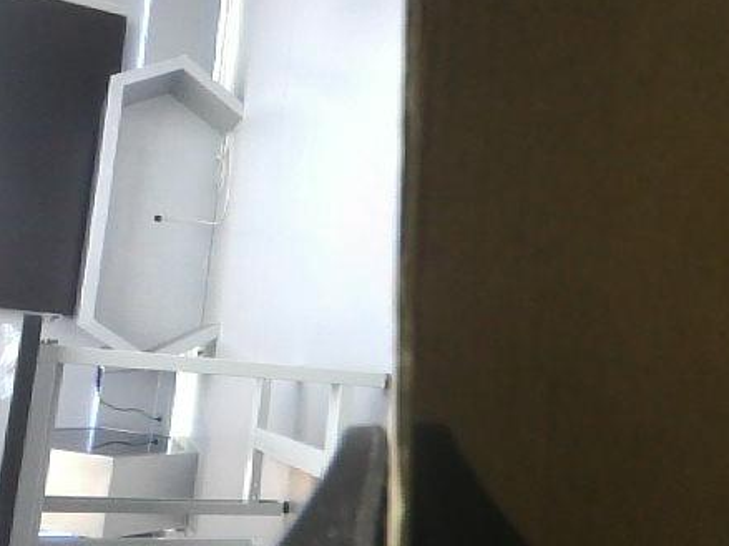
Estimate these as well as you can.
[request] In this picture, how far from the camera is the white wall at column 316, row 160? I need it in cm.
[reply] 368.1 centimeters
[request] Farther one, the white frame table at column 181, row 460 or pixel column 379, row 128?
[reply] the white frame table at column 181, row 460
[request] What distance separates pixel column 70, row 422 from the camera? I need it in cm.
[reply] 591.2 centimeters
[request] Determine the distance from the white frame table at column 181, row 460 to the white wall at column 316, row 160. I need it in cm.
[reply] 245.5 centimeters
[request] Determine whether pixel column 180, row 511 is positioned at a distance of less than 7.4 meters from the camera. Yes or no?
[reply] yes
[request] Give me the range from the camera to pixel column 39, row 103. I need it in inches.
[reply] 210.9 inches
